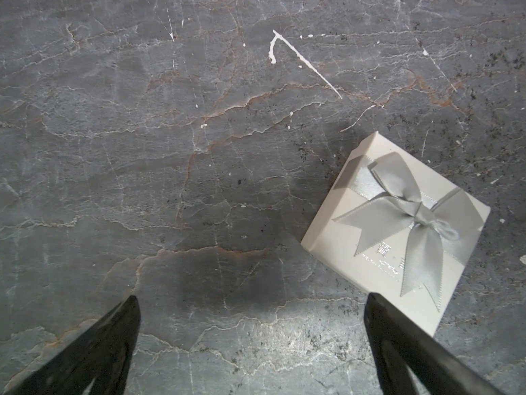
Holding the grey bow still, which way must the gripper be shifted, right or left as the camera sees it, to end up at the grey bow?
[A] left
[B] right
[B] right
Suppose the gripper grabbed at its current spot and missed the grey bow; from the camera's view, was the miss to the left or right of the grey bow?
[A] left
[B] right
[A] left
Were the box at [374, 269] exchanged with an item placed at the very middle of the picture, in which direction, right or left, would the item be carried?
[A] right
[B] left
[A] right
